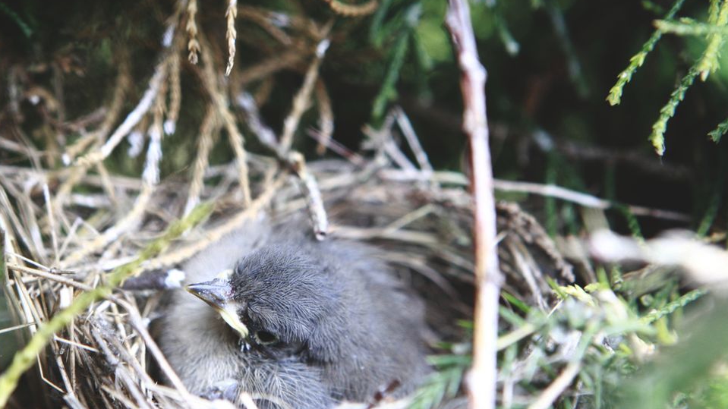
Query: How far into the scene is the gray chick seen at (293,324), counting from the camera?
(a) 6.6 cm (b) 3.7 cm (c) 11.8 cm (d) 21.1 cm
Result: (d)
